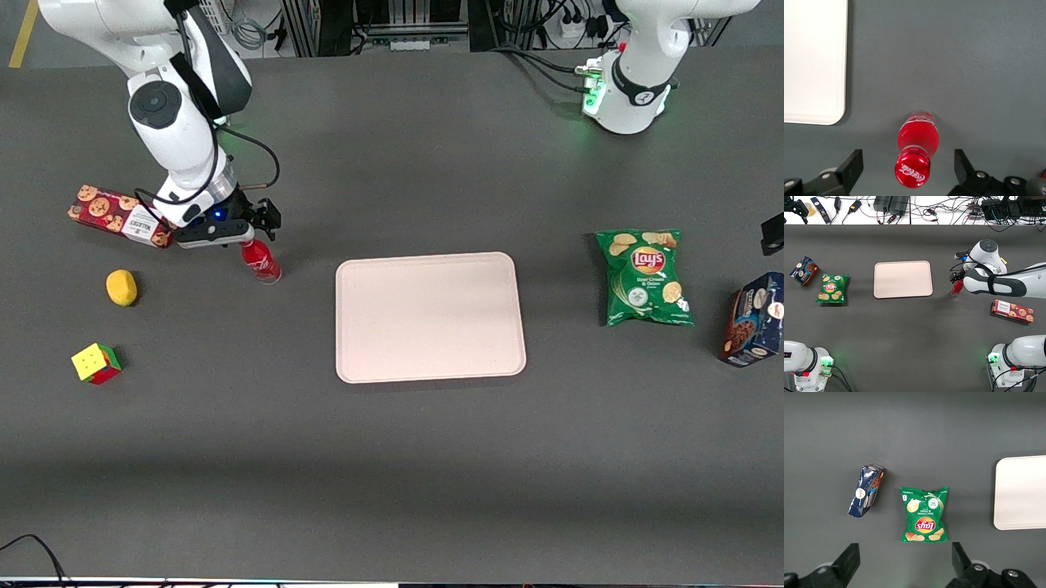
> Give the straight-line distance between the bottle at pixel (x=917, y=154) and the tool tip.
2.2 centimetres.
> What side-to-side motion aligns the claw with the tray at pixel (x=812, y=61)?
18.9 centimetres to the left.
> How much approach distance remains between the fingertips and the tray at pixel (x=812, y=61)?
15.5 centimetres.
